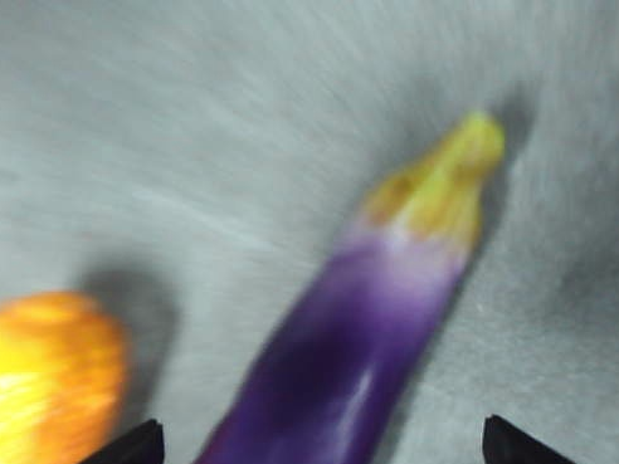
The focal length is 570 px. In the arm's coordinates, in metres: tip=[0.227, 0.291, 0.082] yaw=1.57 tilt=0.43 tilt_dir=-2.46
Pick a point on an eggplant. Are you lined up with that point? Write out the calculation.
Eggplant: pixel (313, 428)
Where the gripper would land: (338, 425)
Gap right in the picture ≈ -0.006 m
Gap up in the picture ≈ -0.001 m
Picture right, in the arm's axes = (cos(yaw), sin(yaw)) = (cos(1.57), sin(1.57)) = (0.001, 1.000)
Picture up, in the arm's axes = (-sin(yaw), cos(yaw)) = (-1.000, 0.001)
Move = gap right × picture right + gap up × picture up = -0.006 × (0.001, 1.000) + (-0.001) × (-1.000, 0.001) = (0.001, -0.006) m
Target = tip + move = (0.227, 0.291) + (0.001, -0.006) = (0.228, 0.285) m
Distance to move = √(0.001² + (-0.006)²) = 0.006 m
Lined up (within 0.02 m)? 0.006 < 0.02, so yes
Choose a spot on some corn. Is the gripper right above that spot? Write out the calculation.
Corn: pixel (13, 390)
Where the gripper would land: (338, 425)
Gap right in the picture ≈ -0.093 m
Gap up in the picture ≈ 0.002 m
Picture right, in the arm's axes = (cos(yaw), sin(yaw)) = (cos(1.57), sin(1.57)) = (0.001, 1.000)
Picture up, in the arm's axes = (-sin(yaw), cos(yaw)) = (-1.000, 0.001)
Move = gap right × picture right + gap up × picture up = -0.093 × (0.001, 1.000) + 0.002 × (-1.000, 0.001) = (-0.002, -0.093) m
Target = tip + move = (0.227, 0.291) + (-0.002, -0.093) = (0.225, 0.198) m
Distance to move = √((-0.002)² + (-0.093)²) = 0.093 m
Lined up (within 0.02 m)? 0.093 ≥ 0.02, so no
